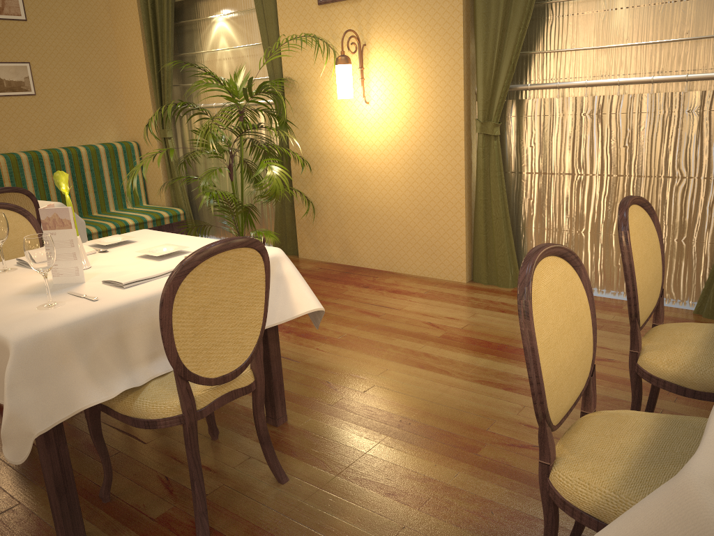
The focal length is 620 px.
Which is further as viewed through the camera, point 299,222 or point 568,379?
point 299,222

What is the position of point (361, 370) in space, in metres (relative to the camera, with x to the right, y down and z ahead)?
(0.02, 0.52, 3.13)

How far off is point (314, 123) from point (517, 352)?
262 cm

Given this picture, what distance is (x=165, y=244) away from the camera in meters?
2.64

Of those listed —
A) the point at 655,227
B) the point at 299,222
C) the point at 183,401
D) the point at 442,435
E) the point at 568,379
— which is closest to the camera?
the point at 568,379

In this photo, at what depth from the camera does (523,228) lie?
4.25m

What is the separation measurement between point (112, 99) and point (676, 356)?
6.00 meters

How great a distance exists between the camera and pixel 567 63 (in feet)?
12.7

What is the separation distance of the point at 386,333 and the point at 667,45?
2.28 m

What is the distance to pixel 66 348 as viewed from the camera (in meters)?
1.82

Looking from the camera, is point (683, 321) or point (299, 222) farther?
point (299, 222)

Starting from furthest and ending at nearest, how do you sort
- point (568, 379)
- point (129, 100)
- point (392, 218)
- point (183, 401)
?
point (129, 100) → point (392, 218) → point (183, 401) → point (568, 379)

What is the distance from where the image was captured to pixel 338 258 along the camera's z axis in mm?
5157

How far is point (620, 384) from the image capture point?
111 inches

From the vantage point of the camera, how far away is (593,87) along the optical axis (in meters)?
3.80

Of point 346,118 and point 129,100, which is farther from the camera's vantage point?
point 129,100

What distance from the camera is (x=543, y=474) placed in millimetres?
1504

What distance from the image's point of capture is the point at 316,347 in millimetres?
3463

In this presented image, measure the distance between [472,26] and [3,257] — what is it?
3120 millimetres

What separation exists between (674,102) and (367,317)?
7.12 feet

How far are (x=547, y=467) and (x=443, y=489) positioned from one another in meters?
0.74

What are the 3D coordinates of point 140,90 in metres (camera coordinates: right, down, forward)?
(-2.19, -1.80, 6.27)

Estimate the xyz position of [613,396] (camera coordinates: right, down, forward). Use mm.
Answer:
(1128, 566, 2722)
